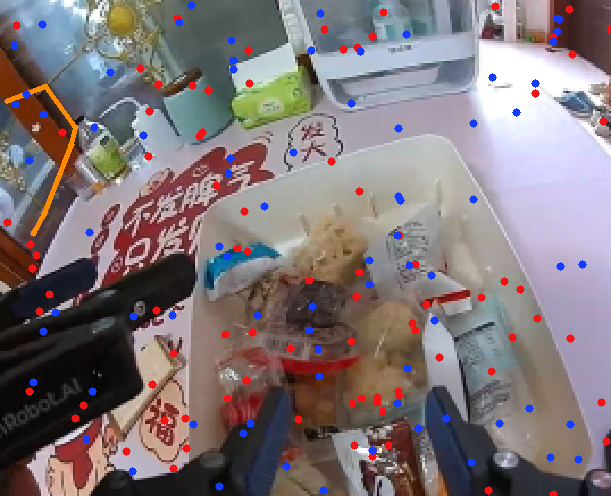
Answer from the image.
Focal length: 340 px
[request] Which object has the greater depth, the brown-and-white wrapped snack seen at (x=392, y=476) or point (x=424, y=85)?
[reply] point (x=424, y=85)
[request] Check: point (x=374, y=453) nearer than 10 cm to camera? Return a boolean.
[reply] false
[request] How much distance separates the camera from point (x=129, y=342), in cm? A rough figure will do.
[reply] about 8 cm
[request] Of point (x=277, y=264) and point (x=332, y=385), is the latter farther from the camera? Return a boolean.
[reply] false
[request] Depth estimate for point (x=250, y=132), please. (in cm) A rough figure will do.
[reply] about 59 cm
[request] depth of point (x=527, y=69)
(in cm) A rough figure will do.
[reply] about 177 cm
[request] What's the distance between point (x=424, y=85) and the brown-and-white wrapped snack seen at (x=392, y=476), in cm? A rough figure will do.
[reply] about 53 cm
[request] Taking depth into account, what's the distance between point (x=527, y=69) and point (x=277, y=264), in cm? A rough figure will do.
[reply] about 250 cm
